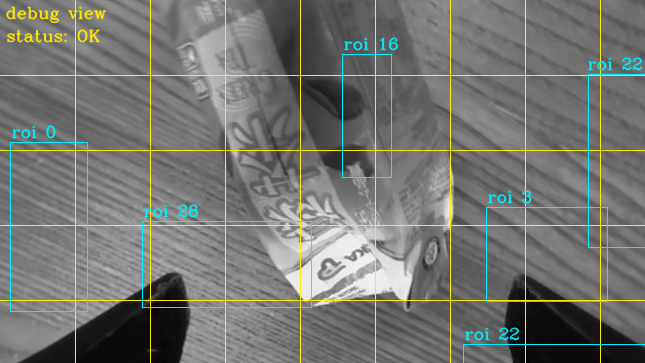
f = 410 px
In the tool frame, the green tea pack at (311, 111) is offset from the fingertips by 8 mm to the left, 38 mm up and 20 mm forward.
